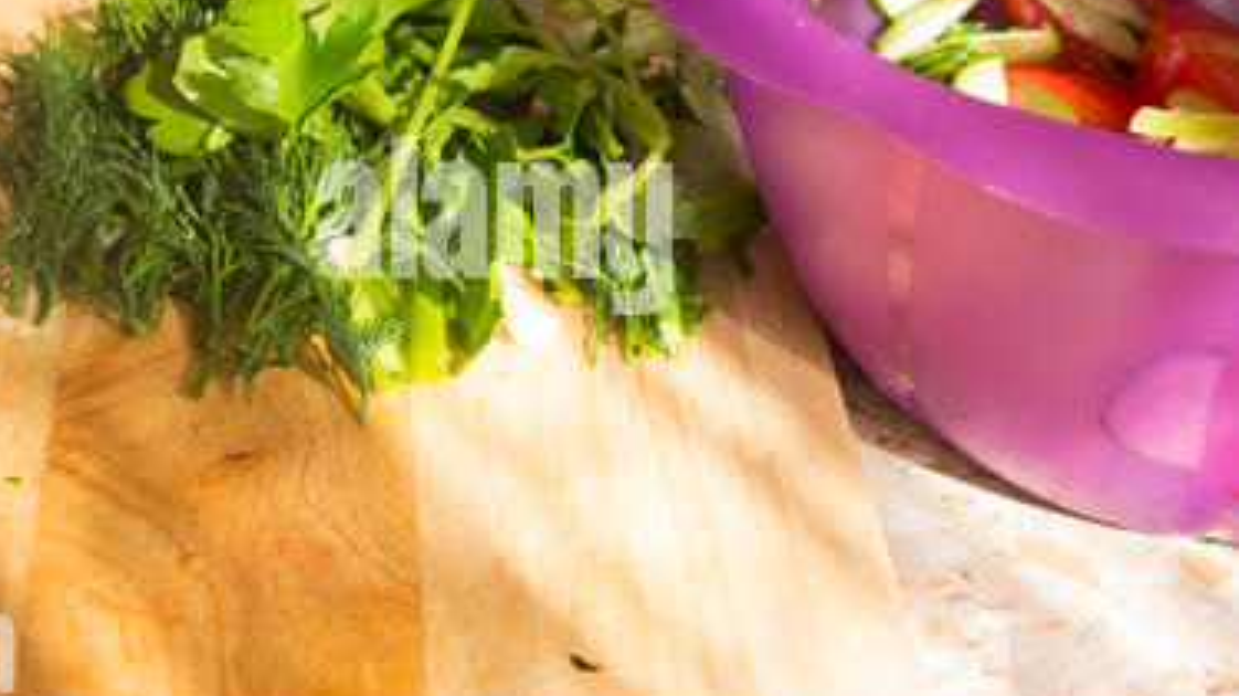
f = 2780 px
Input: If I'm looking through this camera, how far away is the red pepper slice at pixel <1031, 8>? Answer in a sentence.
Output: I'd say 82.8 centimeters.
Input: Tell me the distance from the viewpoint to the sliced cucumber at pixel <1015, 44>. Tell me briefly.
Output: 80.7 centimeters.
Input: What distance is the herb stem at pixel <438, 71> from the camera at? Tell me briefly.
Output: Estimated at 79.1 centimeters.
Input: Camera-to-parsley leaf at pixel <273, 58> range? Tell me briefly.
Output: Somewhere near 77.1 centimeters.
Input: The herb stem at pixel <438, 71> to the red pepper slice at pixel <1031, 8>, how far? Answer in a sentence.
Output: I get 18.1 centimeters.
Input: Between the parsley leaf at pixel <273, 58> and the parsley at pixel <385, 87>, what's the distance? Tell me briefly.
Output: About 4.9 centimeters, straight-line.
